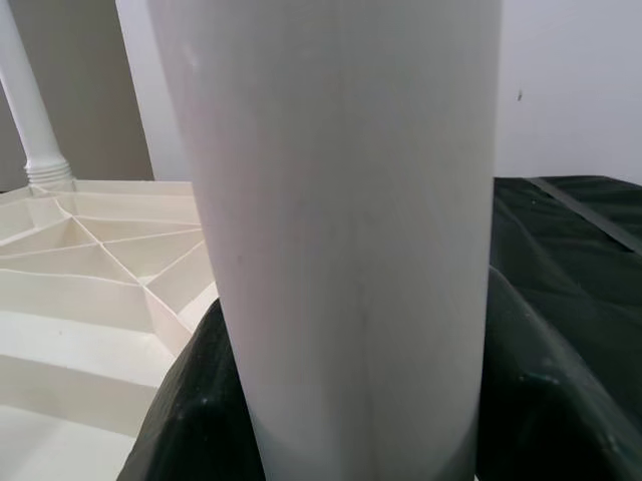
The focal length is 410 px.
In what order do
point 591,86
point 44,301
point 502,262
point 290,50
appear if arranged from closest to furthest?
1. point 290,50
2. point 44,301
3. point 502,262
4. point 591,86

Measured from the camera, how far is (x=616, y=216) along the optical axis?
0.415m

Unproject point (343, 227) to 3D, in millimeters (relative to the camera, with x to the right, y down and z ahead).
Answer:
(3, -1, 52)

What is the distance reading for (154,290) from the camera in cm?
22.7

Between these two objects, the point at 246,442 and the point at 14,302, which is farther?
the point at 14,302

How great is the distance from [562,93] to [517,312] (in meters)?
0.490

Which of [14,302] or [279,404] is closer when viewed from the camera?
[279,404]

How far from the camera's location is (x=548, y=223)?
39.1cm

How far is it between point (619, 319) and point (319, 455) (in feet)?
0.801

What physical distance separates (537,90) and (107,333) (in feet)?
1.590

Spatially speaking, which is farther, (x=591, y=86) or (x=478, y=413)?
(x=591, y=86)

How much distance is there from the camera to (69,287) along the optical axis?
22.8cm

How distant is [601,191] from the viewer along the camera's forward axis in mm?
467

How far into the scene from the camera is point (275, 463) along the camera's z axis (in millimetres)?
60

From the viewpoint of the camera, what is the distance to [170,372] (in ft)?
0.212

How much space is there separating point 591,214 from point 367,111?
0.460 meters

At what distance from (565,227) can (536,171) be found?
123 mm

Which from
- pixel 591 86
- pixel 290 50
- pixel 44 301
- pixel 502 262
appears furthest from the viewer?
pixel 591 86

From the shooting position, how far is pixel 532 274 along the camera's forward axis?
0.285m

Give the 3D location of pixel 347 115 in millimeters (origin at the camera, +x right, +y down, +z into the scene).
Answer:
(3, -14, 48)

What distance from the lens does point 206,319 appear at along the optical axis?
0.072 m

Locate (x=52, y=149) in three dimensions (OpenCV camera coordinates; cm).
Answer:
(-30.3, -9.8, 45.8)

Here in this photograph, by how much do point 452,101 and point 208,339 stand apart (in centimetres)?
5.0
